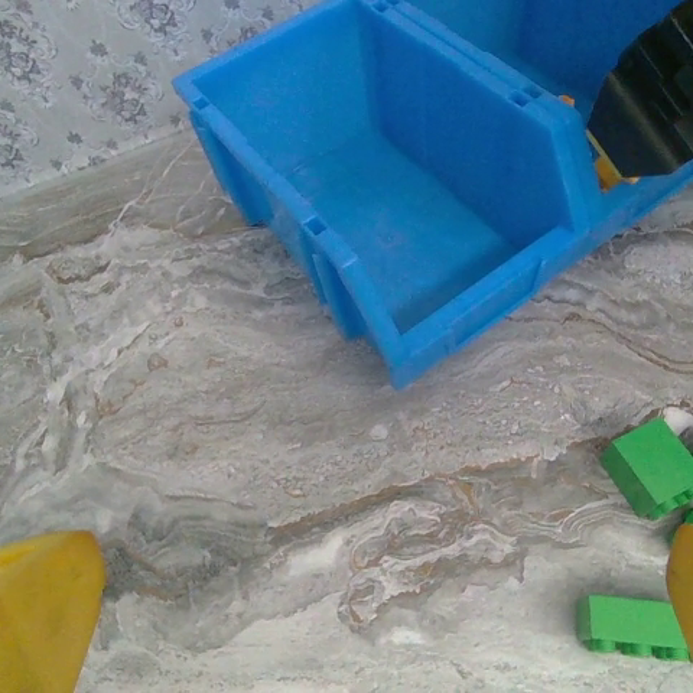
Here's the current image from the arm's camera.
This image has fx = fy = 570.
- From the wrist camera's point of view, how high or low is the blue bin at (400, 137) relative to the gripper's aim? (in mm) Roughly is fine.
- Up 28 mm.
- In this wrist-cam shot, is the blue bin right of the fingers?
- Yes.
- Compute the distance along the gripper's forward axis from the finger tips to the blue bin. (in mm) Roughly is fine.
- 410 mm.
